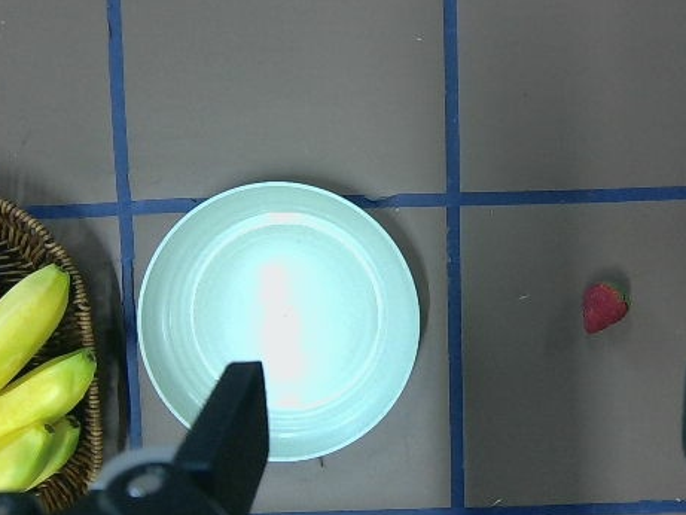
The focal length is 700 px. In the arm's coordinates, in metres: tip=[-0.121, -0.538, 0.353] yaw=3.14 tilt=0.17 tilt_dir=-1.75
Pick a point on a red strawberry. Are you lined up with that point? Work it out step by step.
Red strawberry: at (606, 302)
Where the gripper would land: (437, 242)
Gap right in the image ≈ 0.118 m
Gap up in the image ≈ -0.043 m
Image right, in the arm's axes = (cos(yaw), sin(yaw)) = (cos(3.14), sin(3.14)) = (-1.000, 0.002)
Image up, in the arm's axes = (-sin(yaw), cos(yaw)) = (-0.002, -1.000)
Move = gap right · image right + gap up · image up = 0.118 · (-1.000, 0.002) + (-0.043) · (-0.002, -1.000) = (-0.118, 0.043) m
Goal = tip + move = (-0.121, -0.538) + (-0.118, 0.043) = (-0.239, -0.495) m
Length of the move = √((-0.118)² + 0.043²) = 0.126 m
Lined up (within 0.02 m)? 0.126 ≥ 0.02, so no
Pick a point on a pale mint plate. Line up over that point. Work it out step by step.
Pale mint plate: at (279, 276)
Where the gripper would land: (437, 242)
Gap right in the image ≈ -0.116 m
Gap up in the image ≈ -0.022 m
Image right, in the arm's axes = (cos(yaw), sin(yaw)) = (cos(3.14), sin(3.14)) = (-1.000, 0.002)
Image up, in the arm's axes = (-sin(yaw), cos(yaw)) = (-0.002, -1.000)
Move = gap right · image right + gap up · image up = -0.116 · (-1.000, 0.002) + (-0.022) · (-0.002, -1.000) = (0.116, 0.022) m
Goal = tip + move = (-0.121, -0.538) + (0.116, 0.022) = (-0.005, -0.516) m
Length of the move = √(0.116² + 0.022²) = 0.118 m
Lined up already (within 0.02 m)? 0.118 ≥ 0.02, so no
